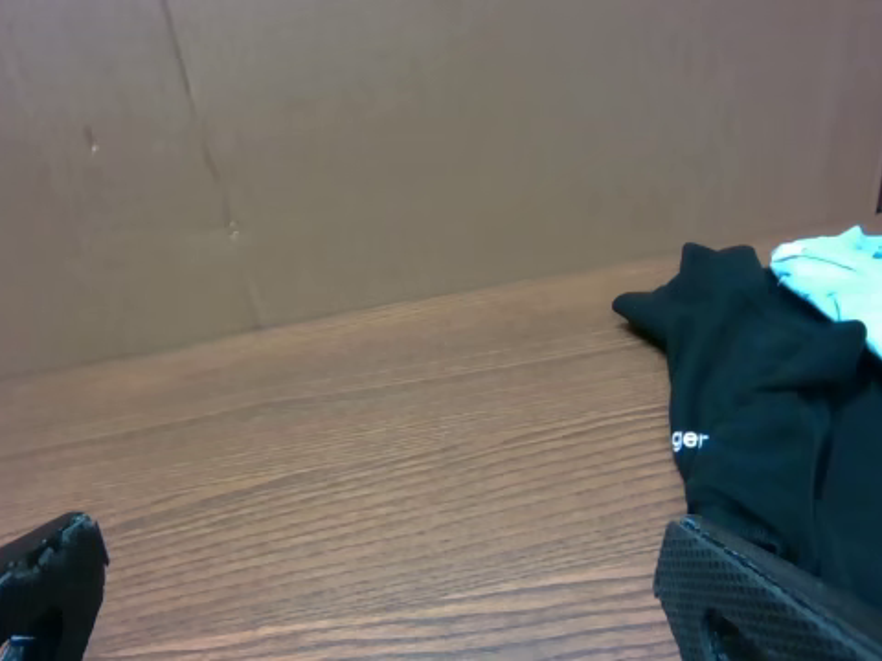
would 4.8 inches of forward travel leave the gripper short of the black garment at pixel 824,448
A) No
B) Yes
B
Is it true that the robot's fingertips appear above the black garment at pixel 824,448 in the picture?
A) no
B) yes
A
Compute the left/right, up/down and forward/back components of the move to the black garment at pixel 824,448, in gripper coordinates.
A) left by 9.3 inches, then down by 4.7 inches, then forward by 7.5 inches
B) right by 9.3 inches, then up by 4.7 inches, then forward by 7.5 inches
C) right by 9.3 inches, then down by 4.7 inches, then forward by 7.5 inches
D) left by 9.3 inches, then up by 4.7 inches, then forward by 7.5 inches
C
